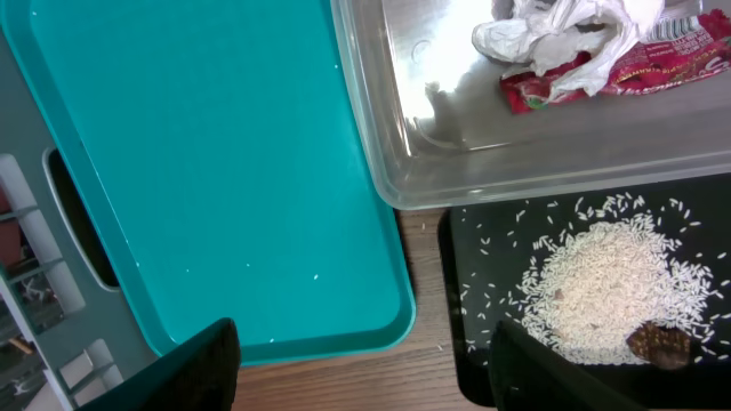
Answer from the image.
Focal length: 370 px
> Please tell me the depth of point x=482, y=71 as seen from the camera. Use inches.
Approx. 10.7 in
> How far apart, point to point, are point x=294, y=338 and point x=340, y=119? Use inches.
Approx. 9.0 in
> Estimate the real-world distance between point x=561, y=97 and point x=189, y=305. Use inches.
Approx. 15.6 in
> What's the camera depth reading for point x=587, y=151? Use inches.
Approx. 10.6 in
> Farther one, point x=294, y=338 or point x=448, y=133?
Point x=294, y=338
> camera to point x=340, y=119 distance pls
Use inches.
Approx. 12.1 in
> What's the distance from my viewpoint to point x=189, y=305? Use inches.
Approx. 15.6 in
